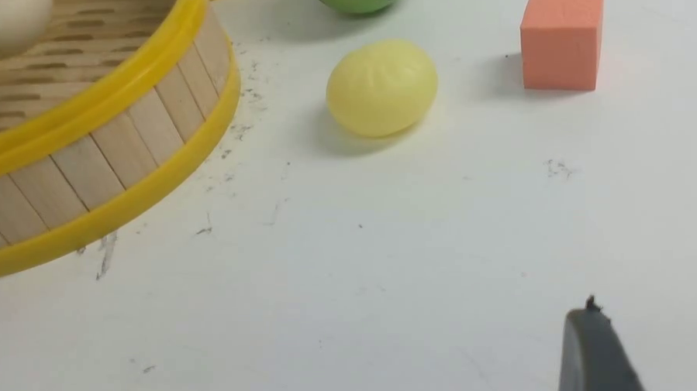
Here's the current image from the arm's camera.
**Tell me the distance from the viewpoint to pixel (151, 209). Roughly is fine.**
Around 342 mm.

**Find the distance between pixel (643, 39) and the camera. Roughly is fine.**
Around 332 mm.

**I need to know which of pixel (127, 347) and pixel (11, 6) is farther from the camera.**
Pixel (11, 6).

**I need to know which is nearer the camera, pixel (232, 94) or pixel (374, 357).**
Pixel (374, 357).

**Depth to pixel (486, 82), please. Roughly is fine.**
Around 342 mm.

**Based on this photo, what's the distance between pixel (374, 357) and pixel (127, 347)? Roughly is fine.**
Around 103 mm.

